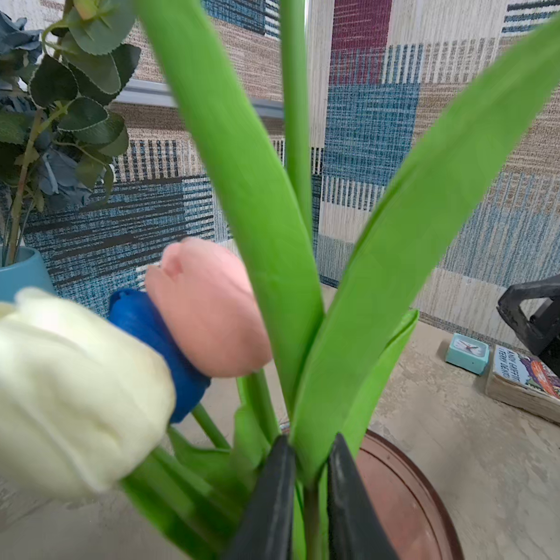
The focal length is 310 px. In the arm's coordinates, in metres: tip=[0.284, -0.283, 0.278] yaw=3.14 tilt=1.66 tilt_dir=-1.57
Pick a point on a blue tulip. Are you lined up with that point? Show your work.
Blue tulip: pixel (135, 316)
Where the gripper would land if lowered straight down: (306, 451)
Gap right in the picture: about -0.052 m
Gap up in the picture: about 0.013 m
Picture right, in the arm's axes = (cos(yaw), sin(yaw)) = (cos(3.14), sin(3.14)) = (-1.000, 0.002)
Picture up, in the arm's axes = (-sin(yaw), cos(yaw)) = (-0.002, -1.000)
Move = gap right * picture right + gap up * picture up = -0.052 * (-1.000, 0.002) + 0.013 * (-0.002, -1.000) = (0.052, -0.013) m
New position = tip + move = (0.284, -0.283) + (0.052, -0.013) = (0.336, -0.296) m
Distance to move = sqrt(0.052^2 + (-0.013)^2) = 0.054 m
Lined up (within 0.02 m)? 0.054 >= 0.02, so no
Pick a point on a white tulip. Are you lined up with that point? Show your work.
White tulip: pixel (54, 393)
Where the gripper would land if lowered straight down: (306, 451)
Gap right in the picture: about -0.048 m
Gap up in the picture: about -0.023 m, after correcting for the viewing angle (in raw pixels, the point is above the landing spot)
Picture right, in the arm's axes = (cos(yaw), sin(yaw)) = (cos(3.14), sin(3.14)) = (-1.000, 0.002)
Picture up, in the arm's axes = (-sin(yaw), cos(yaw)) = (-0.002, -1.000)
Move = gap right * picture right + gap up * picture up = -0.048 * (-1.000, 0.002) + (-0.023) * (-0.002, -1.000) = (0.048, 0.023) m
New position = tip + move = (0.284, -0.283) + (0.048, 0.023) = (0.332, -0.260) m
Distance to move = sqrt(0.048^2 + 0.023^2) = 0.053 m
Lined up (within 0.02 m)? 0.053 >= 0.02, so no
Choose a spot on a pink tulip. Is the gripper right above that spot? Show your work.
Pink tulip: pixel (200, 288)
Where the gripper would land if lowered straight down: (306, 451)
Gap right in the picture: about -0.032 m
Gap up in the picture: about 0.014 m
Picture right, in the arm's axes = (cos(yaw), sin(yaw)) = (cos(3.14), sin(3.14)) = (-1.000, 0.002)
Picture up, in the arm's axes = (-sin(yaw), cos(yaw)) = (-0.002, -1.000)
Move = gap right * picture right + gap up * picture up = -0.032 * (-1.000, 0.002) + 0.014 * (-0.002, -1.000) = (0.032, -0.014) m
New position = tip + move = (0.284, -0.283) + (0.032, -0.014) = (0.316, -0.297) m
Distance to move = sqrt(0.032^2 + (-0.014)^2) = 0.035 m
Lined up (within 0.02 m)? 0.035 >= 0.02, so no
